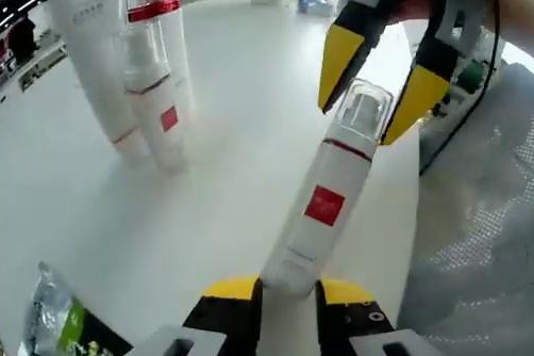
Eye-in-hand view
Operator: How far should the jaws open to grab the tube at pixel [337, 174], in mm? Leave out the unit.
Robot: 28
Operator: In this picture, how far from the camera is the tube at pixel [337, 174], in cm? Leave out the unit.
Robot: 10.4
